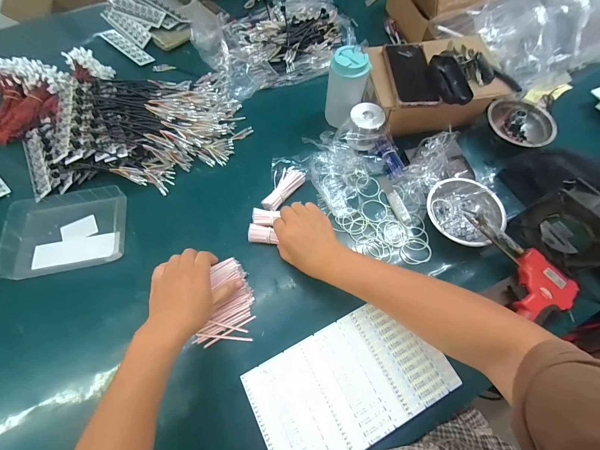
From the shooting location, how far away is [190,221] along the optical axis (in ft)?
1.663

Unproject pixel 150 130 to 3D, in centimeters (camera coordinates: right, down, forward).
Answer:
(-27.9, -17.6, 51.4)

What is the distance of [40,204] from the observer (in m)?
0.509

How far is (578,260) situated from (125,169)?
2.521ft

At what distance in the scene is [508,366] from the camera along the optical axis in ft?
0.895

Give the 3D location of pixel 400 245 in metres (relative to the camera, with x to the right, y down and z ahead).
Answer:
(0.176, 0.036, 0.481)

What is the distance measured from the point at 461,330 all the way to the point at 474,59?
490 millimetres

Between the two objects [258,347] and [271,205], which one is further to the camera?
[271,205]

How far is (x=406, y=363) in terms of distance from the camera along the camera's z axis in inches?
14.82

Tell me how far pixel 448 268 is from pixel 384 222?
129mm

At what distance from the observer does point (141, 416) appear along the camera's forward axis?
27.2 centimetres

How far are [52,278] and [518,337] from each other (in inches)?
25.93

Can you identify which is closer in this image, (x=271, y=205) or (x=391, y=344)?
(x=391, y=344)

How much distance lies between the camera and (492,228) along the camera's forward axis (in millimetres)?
441

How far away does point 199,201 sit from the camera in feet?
1.710

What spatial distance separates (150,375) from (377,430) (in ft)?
0.910

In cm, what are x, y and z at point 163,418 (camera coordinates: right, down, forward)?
(-18.4, 26.1, 37.3)

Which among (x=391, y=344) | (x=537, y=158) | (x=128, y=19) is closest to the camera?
(x=391, y=344)

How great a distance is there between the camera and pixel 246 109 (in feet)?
2.024

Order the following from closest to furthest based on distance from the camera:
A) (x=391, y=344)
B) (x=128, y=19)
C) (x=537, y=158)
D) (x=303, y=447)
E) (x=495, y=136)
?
(x=303, y=447)
(x=391, y=344)
(x=537, y=158)
(x=495, y=136)
(x=128, y=19)

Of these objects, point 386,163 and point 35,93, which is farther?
point 35,93

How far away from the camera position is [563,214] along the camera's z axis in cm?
40.8

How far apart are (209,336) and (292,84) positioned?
1.847 ft
